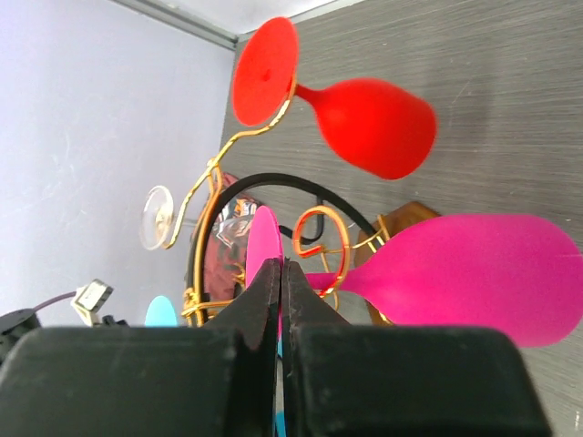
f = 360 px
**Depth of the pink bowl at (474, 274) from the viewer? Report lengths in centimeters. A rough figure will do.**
It's 18 centimeters away.

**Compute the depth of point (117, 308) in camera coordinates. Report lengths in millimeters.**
Estimated at 833 millimeters.

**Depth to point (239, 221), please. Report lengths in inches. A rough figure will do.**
It's 28 inches away.

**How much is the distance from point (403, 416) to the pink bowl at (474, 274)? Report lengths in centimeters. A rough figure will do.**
Roughly 17 centimeters in a straight line.

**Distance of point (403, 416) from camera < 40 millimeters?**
yes

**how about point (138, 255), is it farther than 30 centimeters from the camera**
yes

